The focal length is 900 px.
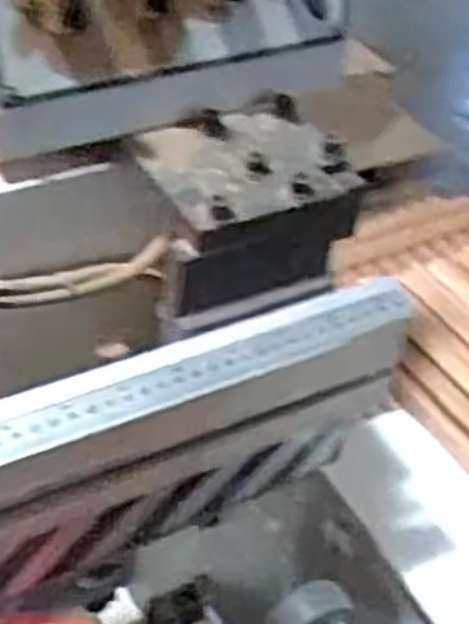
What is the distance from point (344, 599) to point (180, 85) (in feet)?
1.21

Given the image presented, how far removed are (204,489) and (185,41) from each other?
0.26m

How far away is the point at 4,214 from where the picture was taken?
502 mm

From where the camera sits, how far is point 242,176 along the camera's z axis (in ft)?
1.57

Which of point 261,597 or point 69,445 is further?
point 261,597

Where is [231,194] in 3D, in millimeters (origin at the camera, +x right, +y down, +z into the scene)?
(-2, -62, 469)

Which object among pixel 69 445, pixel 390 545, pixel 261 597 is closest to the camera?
pixel 69 445

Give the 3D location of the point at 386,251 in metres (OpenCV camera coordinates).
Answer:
(0.304, -0.122, 1.837)

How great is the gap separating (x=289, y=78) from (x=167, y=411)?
0.698 ft

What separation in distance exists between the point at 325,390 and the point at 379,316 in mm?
53

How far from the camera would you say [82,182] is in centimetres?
50.6

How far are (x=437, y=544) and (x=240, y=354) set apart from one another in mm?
370

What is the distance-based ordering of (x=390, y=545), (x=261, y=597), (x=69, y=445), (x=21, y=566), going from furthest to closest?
1. (x=261, y=597)
2. (x=390, y=545)
3. (x=21, y=566)
4. (x=69, y=445)

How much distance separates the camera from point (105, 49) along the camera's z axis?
1.505 feet

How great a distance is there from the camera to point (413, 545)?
0.77 meters

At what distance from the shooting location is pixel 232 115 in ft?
1.73

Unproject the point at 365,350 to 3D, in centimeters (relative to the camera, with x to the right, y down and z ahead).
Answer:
(7.3, 2.2, 52.0)

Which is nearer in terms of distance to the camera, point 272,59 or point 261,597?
point 272,59

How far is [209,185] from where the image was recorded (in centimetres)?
46.9

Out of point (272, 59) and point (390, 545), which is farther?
point (390, 545)

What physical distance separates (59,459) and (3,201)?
150 mm

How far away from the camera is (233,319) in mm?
493

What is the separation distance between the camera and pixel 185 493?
0.53 metres
